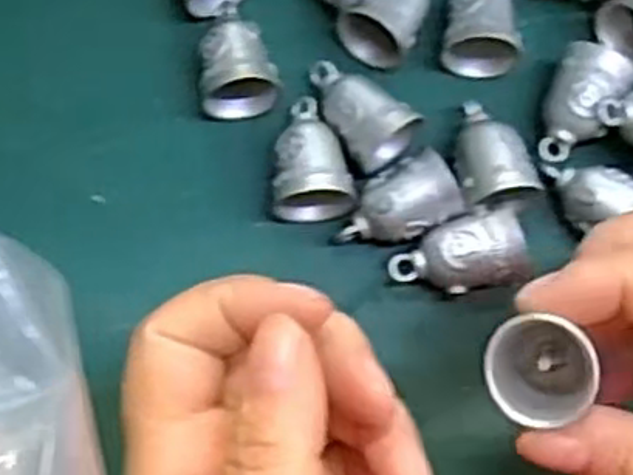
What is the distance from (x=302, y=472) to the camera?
20.4cm

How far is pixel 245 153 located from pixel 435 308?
76mm

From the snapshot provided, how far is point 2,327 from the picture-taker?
0.138 m

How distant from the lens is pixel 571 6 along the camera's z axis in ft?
1.114

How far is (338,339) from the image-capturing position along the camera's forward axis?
237 millimetres

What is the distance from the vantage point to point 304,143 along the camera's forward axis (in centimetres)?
30.1

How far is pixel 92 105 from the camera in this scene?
0.313m

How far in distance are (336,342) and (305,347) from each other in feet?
0.072

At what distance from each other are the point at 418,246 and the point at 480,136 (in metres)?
0.039

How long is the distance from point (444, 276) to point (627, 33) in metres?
0.110

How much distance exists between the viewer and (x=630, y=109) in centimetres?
31.3

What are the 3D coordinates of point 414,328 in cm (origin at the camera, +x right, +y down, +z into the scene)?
(2.9, 2.7, 31.1)

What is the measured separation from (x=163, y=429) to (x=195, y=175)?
11.5cm

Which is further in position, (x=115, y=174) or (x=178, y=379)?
(x=115, y=174)

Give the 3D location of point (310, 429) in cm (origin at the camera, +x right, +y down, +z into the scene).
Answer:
(-0.2, 3.9, 20.9)

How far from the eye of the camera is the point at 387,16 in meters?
0.312

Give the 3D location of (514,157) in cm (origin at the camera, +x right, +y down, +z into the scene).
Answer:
(6.0, -2.5, 30.9)

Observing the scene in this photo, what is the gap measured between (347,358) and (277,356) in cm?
2.5

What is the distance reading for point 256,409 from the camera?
21.1 cm
